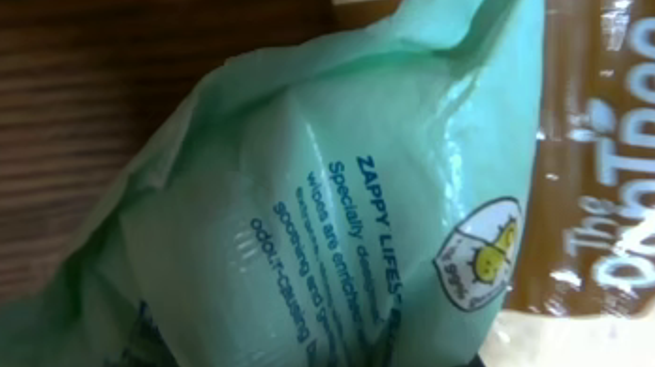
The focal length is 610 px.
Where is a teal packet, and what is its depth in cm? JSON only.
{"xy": [288, 268], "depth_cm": 6.9}
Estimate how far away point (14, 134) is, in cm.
12.3
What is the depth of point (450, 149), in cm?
7.4
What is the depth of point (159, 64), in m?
0.120
